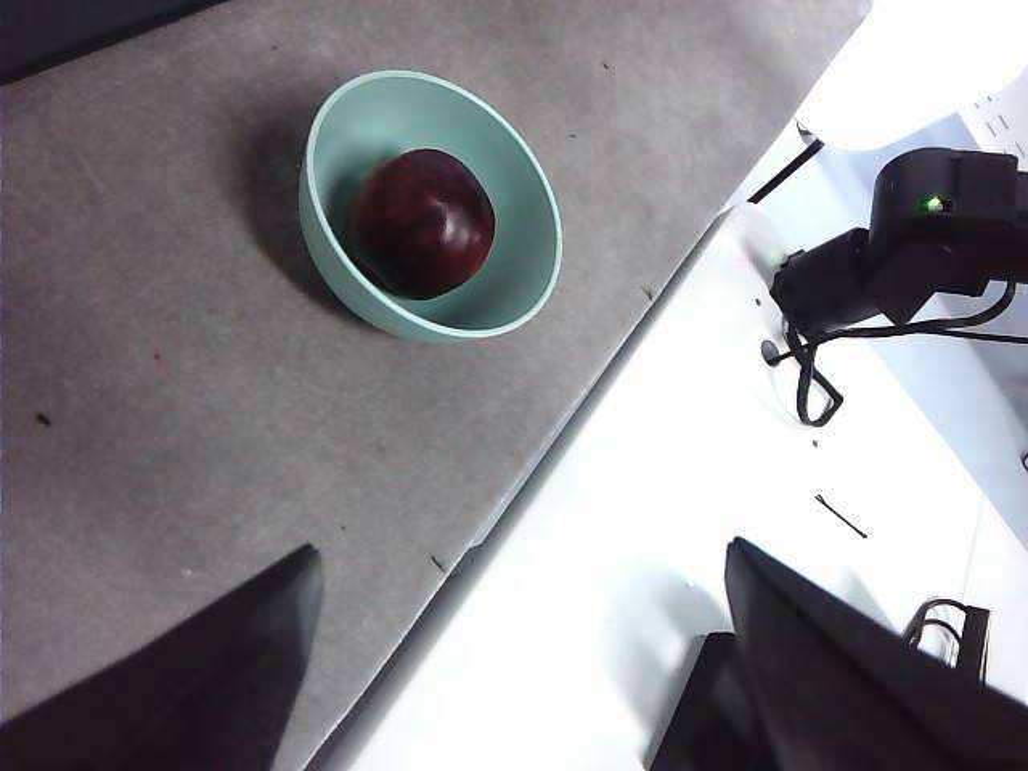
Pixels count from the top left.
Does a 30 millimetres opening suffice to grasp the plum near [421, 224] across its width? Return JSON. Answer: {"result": false}
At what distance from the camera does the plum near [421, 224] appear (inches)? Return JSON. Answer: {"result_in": 11.7}
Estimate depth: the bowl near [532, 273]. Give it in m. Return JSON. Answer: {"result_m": 0.333}
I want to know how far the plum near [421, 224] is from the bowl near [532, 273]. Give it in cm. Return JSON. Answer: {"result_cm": 6.0}
